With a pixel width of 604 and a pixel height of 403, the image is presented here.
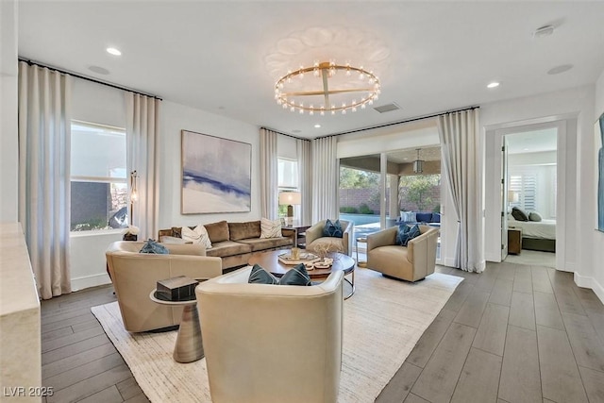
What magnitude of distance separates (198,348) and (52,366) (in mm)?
1037

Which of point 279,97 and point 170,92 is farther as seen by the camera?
point 170,92

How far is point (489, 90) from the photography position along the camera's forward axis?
3.75 m

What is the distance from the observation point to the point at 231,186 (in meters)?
5.18

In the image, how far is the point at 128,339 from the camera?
227 cm

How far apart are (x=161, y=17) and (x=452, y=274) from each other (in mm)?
4953

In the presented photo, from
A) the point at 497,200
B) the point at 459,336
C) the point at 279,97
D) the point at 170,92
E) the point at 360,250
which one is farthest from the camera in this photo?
the point at 360,250

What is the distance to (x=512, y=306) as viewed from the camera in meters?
3.03

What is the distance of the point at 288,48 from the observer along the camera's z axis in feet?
8.81

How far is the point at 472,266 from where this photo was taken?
14.4 ft

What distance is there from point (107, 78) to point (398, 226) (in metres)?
4.76

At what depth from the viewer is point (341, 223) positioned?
5230 millimetres

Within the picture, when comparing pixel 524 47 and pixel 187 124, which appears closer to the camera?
pixel 524 47

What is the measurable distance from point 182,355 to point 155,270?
0.74 m

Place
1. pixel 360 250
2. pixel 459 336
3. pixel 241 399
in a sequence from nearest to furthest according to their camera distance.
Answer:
1. pixel 241 399
2. pixel 459 336
3. pixel 360 250

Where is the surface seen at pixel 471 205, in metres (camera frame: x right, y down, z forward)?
(2.81, 0.06, 4.40)

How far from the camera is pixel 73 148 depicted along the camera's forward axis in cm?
357

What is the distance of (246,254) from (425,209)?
3562 millimetres

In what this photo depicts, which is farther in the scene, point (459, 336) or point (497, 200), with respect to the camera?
point (497, 200)

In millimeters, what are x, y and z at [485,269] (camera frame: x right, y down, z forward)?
(3144, 1164, 4543)

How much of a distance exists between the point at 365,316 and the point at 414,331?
1.56 ft

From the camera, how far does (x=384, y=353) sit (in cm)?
209

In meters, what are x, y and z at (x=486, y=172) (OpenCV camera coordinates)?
(3.62, -0.57, 5.21)
